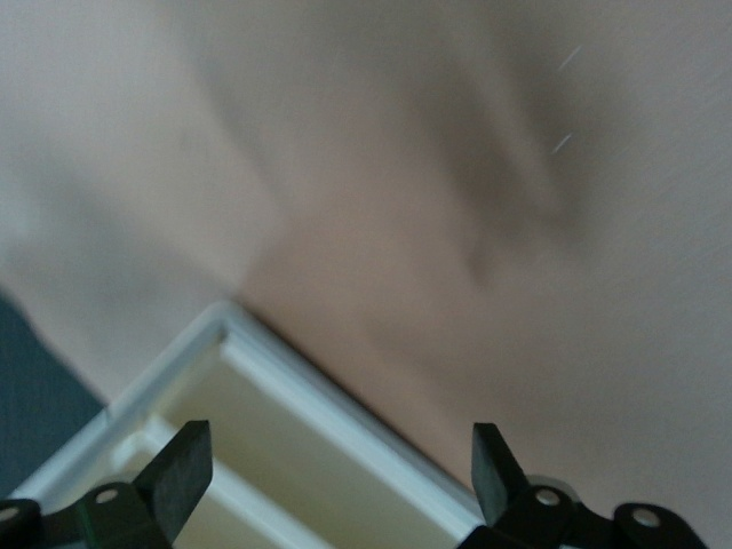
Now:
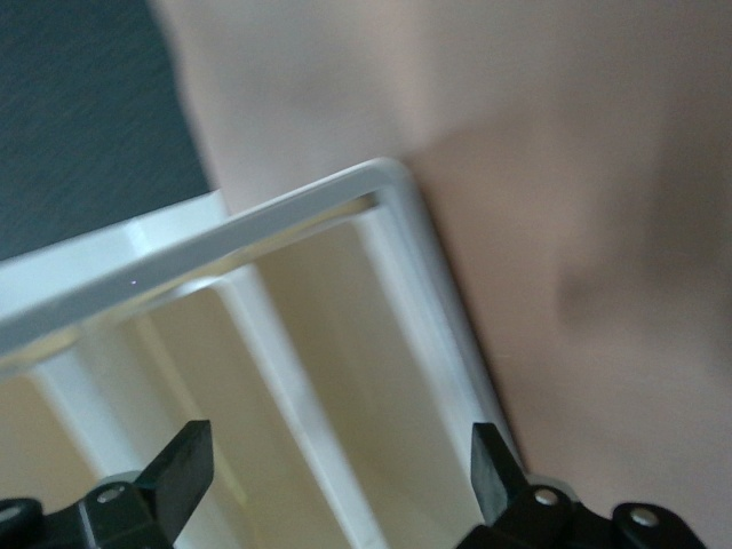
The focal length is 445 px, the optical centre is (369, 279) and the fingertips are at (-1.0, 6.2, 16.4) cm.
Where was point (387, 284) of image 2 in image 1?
[263, 386]
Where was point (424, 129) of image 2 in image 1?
[231, 272]
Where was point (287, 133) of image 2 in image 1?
[142, 320]
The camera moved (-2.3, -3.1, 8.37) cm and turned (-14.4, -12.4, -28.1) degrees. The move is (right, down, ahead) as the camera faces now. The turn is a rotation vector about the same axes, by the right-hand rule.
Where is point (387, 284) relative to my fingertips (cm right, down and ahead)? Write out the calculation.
In image 1: (263, 386)
Lens distortion: small
With the camera's turn undone = (263, 386) rotated by (14.4, 12.4, 28.1) degrees = (350, 238)
Disparity in y = 238 - 284 = -46 px
Pixels from centre = 238 - 279 = -41 px
Depth = (focal length * move down - pixels from centre * move ahead) / disparity = (445 * (-3.1) - (-41) * 8.37) / (-46) = (-1379.5 - (-343.17)) / (-46) = -1036.33 / (-46) = 22.5 cm
Right of the camera = (x - centre x) * depth / focal length = (387 - 369) * 22.5 / 445 = 0.9 cm
Down from the camera = (y - centre y) * depth / focal length = (284 - 279) * 22.5 / 445 = 0.3 cm
From the fingertips = (right, down, depth) - fingertips = (0.9, 0.3, 22.5) - (-1.0, 6.2, 16.4) = (1.9, -5.9, 6.1) cm
If I closed now, would that point be between the fingertips? no
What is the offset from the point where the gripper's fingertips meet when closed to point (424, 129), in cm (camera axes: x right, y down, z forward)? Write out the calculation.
In image 1: (231, 272)
Lens distortion: small
With the camera's turn undone = (231, 272) rotated by (14.4, 12.4, 28.1) degrees = (371, 121)
Disparity in x = 371 - 424 = -53 px
Pixels from centre = 371 - 369 = 2 px
Depth = (focal length * move right - pixels from centre * move ahead) / disparity = (445 * (-2.3) - 2 * 8.37) / (-53) = (-1023.5 - 16.74) / (-53) = -1040.24 / (-53) = 19.6 cm
Right of the camera = (x - centre x) * depth / focal length = (424 - 369) * 19.6 / 445 = 2.4 cm
Down from the camera = (y - centre y) * depth / focal length = (129 - 279) * 19.6 / 445 = -6.6 cm
From the fingertips = (right, down, depth) - fingertips = (2.4, -6.6, 19.6) - (-1.0, 6.2, 16.4) = (3.4, -12.8, 3.2) cm
If I closed now, would that point be between the fingertips? no
